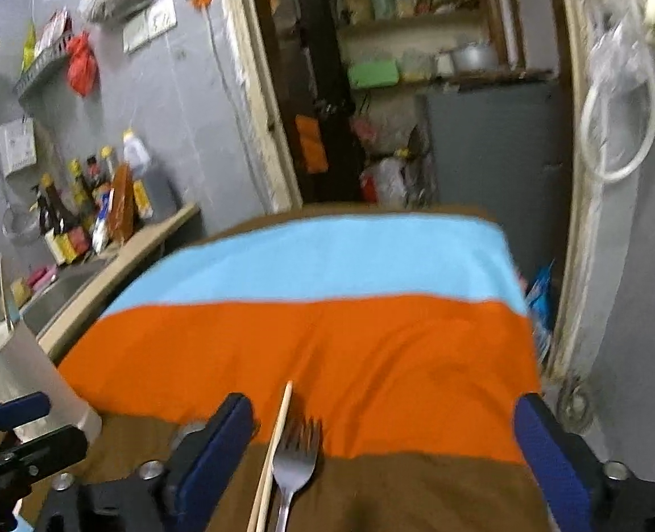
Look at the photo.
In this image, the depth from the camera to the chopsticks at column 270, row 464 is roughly 18 cm.
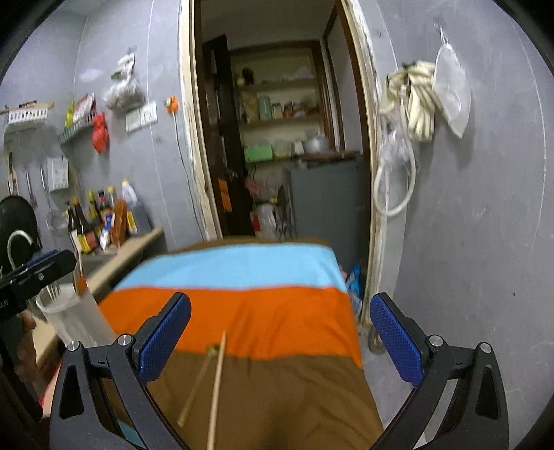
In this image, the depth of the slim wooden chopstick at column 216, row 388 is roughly 20 cm.
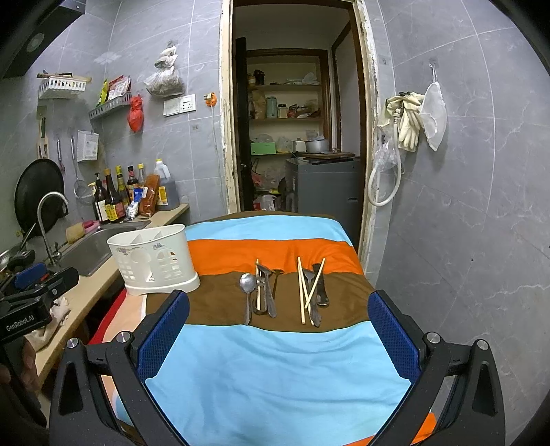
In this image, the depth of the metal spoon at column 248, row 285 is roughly 39 cm.
